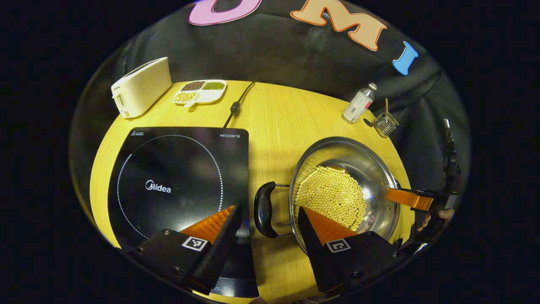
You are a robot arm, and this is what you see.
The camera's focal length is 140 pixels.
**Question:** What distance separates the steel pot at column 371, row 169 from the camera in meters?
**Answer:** 0.229

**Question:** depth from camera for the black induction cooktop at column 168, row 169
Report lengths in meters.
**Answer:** 0.157

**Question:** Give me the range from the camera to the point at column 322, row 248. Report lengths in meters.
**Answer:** 0.065

